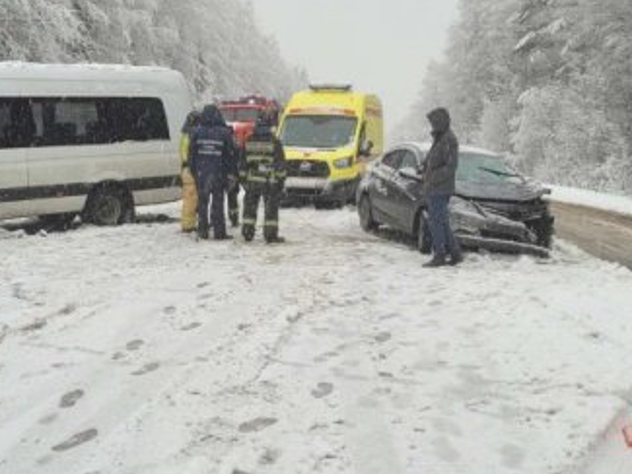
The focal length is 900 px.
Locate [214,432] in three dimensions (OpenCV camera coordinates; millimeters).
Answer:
(-545, 1050, 4794)

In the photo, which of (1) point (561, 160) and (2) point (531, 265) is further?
(1) point (561, 160)

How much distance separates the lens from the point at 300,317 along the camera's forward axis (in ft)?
24.9

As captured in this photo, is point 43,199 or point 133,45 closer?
point 43,199

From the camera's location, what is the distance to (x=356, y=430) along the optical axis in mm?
4917

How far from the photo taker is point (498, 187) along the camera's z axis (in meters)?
11.8

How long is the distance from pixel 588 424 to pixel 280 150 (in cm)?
791

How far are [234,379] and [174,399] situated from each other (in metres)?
0.54

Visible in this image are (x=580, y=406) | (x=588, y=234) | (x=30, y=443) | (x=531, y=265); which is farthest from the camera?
(x=588, y=234)

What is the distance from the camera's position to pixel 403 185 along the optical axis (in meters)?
12.5

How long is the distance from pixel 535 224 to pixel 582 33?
22.6 m

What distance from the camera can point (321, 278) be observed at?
9448mm

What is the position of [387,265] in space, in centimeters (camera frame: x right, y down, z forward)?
(83, 33, 1056)

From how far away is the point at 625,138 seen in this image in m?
30.7

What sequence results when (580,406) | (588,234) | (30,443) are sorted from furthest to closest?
1. (588,234)
2. (580,406)
3. (30,443)

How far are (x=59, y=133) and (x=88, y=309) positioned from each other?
19.3 ft

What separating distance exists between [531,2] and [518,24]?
103 inches

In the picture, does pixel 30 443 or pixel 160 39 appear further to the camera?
pixel 160 39

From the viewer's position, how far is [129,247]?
1147cm

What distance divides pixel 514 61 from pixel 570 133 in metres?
15.1

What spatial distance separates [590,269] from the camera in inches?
426

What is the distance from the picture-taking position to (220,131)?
40.0 feet

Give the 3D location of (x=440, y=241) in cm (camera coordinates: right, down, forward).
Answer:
(144, 6, 1065)
